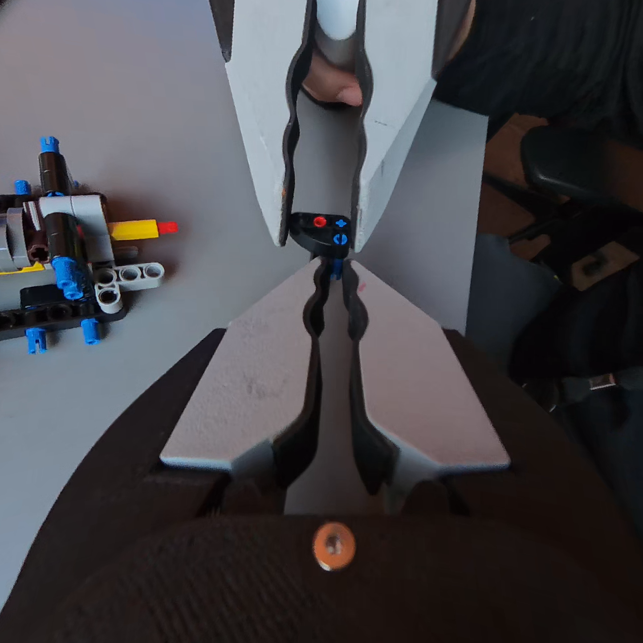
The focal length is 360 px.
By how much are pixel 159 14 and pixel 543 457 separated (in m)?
0.28

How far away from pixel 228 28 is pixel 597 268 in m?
1.56

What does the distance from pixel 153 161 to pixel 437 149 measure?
18.3 cm

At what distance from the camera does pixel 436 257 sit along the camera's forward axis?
20.8cm

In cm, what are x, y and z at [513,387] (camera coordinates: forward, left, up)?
(7.9, -4.3, -1.4)

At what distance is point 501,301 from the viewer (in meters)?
0.35

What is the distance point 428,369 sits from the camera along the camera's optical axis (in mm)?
83

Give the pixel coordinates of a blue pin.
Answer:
(338,274)

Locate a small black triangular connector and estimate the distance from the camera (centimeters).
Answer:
(314, 234), 13.0 centimeters

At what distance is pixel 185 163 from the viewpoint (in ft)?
0.59

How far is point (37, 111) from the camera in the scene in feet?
0.54

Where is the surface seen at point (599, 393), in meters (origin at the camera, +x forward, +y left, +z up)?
(0.237, -0.189, -0.048)

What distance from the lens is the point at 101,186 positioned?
16.2 centimetres

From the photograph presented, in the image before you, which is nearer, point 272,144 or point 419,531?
point 419,531

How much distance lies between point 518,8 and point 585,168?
17.3 cm

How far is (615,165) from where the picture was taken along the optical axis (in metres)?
0.33

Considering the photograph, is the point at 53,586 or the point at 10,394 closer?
the point at 53,586

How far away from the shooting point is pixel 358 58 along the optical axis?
119mm

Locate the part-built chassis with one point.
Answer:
(49, 252)
